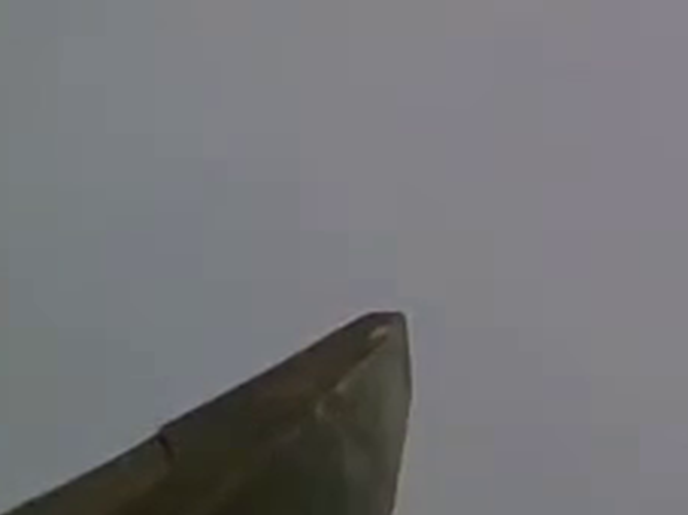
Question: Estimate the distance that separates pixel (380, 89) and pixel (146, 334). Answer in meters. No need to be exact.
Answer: Around 0.08 meters.

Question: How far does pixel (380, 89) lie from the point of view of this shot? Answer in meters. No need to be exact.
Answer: I'd estimate 0.25 meters.

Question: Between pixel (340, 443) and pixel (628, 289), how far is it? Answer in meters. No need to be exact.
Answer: Close to 0.14 meters.

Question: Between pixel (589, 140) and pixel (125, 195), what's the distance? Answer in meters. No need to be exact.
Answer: Just about 0.11 meters.

